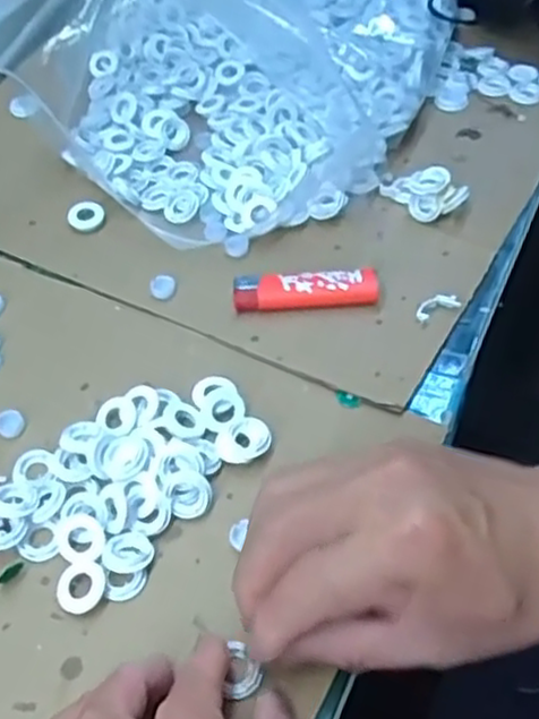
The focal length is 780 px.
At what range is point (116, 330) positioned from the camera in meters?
0.44

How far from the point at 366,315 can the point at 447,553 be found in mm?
196

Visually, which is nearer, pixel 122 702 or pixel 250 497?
pixel 122 702

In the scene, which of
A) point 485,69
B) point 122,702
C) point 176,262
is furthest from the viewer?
point 485,69

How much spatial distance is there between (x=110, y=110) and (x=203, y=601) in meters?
0.37

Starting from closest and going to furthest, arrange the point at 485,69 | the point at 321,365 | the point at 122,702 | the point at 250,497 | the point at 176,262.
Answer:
the point at 122,702 → the point at 250,497 → the point at 321,365 → the point at 176,262 → the point at 485,69

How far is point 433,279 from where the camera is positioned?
457mm

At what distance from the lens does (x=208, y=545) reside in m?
0.35

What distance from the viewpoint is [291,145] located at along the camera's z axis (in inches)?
20.12

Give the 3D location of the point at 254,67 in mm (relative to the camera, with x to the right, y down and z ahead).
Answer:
(-12, -214, 580)

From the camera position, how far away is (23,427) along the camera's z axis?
1.304 feet

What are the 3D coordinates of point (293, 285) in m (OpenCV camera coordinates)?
(0.013, -0.041, 0.441)

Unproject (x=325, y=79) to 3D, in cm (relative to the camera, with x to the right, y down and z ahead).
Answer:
(3.9, -19.7, 55.8)

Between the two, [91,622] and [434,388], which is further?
[434,388]

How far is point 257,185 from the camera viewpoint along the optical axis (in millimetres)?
484

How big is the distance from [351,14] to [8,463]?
42.9 centimetres

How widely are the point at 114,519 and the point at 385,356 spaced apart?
16.6cm

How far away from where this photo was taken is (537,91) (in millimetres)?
569

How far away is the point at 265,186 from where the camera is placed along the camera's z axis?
1.584 ft

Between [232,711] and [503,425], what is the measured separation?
1046mm

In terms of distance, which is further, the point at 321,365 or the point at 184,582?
the point at 321,365

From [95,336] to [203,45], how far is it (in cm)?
28.4

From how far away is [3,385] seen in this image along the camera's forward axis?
0.42 m
